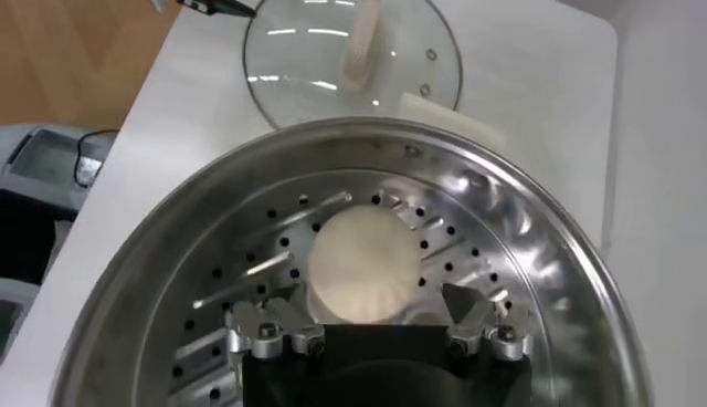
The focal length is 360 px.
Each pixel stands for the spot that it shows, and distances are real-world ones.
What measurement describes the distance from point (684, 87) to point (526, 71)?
178 millimetres

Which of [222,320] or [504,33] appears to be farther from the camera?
[504,33]

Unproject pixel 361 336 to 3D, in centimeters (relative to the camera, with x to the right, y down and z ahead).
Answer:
(0.2, 5.7, 15.7)

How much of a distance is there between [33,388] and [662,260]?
0.65m

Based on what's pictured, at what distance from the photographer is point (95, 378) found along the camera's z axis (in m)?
0.17

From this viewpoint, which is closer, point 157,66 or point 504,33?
point 157,66

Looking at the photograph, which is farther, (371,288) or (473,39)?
(473,39)

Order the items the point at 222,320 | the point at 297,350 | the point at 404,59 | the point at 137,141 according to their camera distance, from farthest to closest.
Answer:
the point at 404,59
the point at 137,141
the point at 222,320
the point at 297,350

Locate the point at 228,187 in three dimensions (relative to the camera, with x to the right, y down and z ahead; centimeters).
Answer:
(-7.5, -1.0, 21.0)

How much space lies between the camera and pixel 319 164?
24.6cm

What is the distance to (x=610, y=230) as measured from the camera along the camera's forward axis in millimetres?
462

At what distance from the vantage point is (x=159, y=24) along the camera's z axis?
121.6cm

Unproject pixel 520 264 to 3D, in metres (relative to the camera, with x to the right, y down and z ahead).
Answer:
(0.119, 0.043, 0.263)

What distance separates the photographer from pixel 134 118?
16.25 inches

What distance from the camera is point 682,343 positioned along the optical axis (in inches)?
14.89

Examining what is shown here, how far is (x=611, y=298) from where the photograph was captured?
0.678 ft

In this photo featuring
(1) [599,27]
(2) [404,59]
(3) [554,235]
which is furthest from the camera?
(1) [599,27]

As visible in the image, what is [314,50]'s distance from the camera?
46.3cm

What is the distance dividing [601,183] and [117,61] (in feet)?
4.50

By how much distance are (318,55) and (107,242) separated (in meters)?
0.33

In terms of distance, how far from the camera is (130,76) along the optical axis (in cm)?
115.8

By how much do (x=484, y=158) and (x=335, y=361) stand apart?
14.5 cm

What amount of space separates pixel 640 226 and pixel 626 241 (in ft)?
0.08
